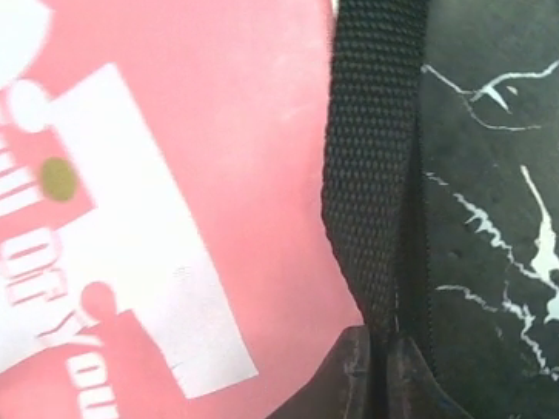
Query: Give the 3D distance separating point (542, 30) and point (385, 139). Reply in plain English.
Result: Just about 5.4cm.
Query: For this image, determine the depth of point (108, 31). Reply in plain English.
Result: Close to 18.4cm.
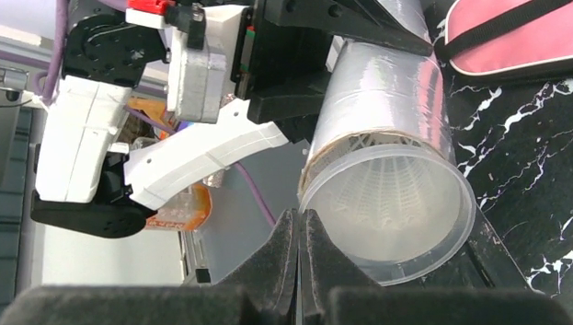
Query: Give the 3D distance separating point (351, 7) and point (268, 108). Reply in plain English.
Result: Just about 9.4cm.
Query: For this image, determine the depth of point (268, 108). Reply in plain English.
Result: Close to 27.2cm.
